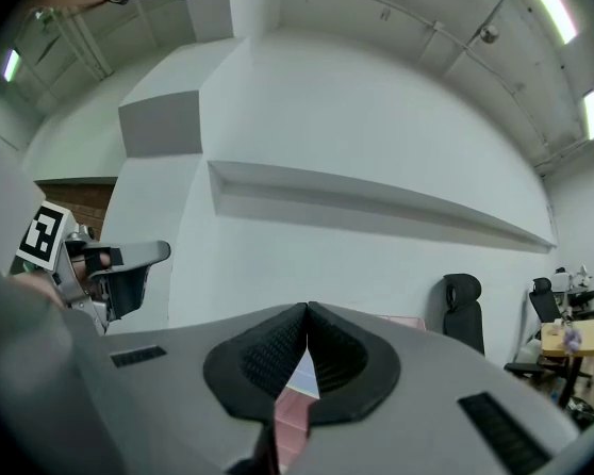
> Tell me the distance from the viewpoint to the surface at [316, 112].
0.55 metres
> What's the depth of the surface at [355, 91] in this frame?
0.60 metres
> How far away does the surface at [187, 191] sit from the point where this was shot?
0.43 metres
